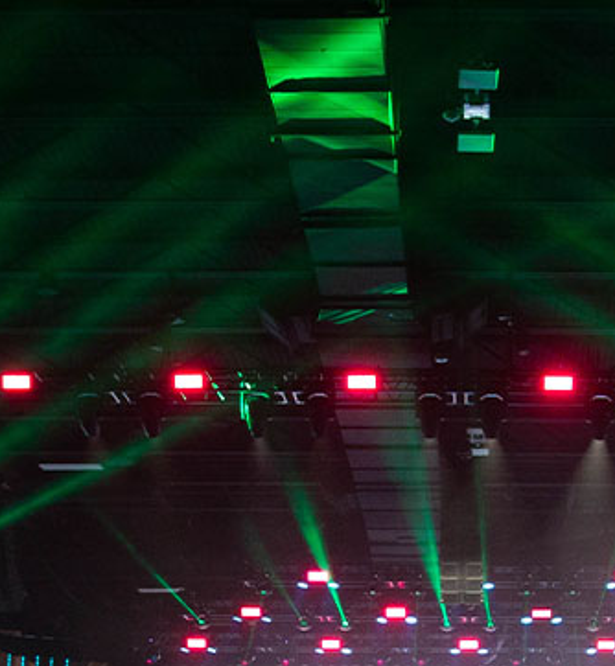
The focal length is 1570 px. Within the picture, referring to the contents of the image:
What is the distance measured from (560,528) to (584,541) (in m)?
0.67

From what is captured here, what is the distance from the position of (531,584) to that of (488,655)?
5.14m

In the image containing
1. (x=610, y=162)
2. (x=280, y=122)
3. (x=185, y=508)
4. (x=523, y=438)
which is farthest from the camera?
(x=185, y=508)

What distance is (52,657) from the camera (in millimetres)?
27289

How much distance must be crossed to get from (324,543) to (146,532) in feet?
8.11

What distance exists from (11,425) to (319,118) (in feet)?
28.1

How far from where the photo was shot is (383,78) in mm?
8440

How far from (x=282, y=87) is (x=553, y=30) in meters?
1.76

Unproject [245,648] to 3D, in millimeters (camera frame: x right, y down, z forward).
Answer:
(-1112, 5626, 27855)

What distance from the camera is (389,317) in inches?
496

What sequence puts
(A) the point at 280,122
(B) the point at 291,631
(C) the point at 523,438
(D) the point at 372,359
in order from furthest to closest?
(B) the point at 291,631, (C) the point at 523,438, (D) the point at 372,359, (A) the point at 280,122

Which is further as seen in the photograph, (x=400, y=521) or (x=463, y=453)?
(x=400, y=521)

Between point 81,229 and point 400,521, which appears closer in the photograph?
point 81,229

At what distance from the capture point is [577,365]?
13184 millimetres

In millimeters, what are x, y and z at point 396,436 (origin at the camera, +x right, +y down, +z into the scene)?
(879, 1022, 15483)

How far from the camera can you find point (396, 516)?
62.1ft

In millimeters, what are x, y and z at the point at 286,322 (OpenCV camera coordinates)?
(-179, -85, 13510)

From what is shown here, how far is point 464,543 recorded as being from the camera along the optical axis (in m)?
20.5

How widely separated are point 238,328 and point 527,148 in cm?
422

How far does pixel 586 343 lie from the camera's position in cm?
1410

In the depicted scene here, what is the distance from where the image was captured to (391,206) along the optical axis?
33.5 ft

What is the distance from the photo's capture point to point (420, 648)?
2759 cm

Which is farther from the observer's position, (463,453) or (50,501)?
(50,501)
